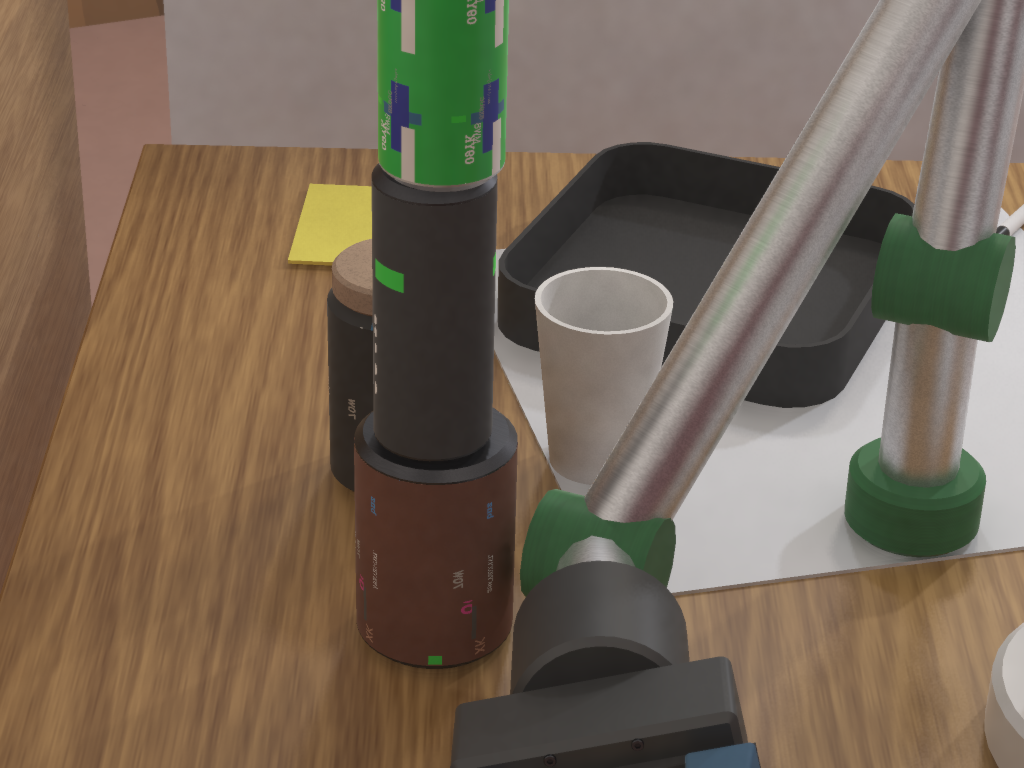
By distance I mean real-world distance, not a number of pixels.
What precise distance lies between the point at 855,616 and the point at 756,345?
160 mm

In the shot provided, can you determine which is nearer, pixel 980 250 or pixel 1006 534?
pixel 980 250

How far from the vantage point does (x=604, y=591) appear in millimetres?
960

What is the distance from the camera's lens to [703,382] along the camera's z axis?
104.7cm

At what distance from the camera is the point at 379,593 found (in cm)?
106.8

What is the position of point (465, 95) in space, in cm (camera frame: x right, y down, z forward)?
(-1.9, -11.6, 93.7)

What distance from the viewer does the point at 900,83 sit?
3.436ft

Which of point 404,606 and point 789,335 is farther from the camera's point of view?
point 789,335

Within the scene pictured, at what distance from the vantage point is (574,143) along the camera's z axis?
177.0cm

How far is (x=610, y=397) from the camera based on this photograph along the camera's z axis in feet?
3.87

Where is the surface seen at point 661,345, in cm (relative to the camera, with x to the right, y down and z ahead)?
(7.6, -1.9, 118.2)

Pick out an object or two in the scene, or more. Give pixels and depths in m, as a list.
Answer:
- cup (597, 362): 1.167 m

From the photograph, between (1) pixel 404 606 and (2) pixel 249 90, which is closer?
(1) pixel 404 606

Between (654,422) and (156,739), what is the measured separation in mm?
263

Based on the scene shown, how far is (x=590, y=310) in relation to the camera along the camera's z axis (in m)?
1.22

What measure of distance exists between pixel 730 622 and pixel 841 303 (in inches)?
12.65

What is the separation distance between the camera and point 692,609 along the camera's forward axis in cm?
112.8

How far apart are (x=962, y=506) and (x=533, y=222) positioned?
0.35 m
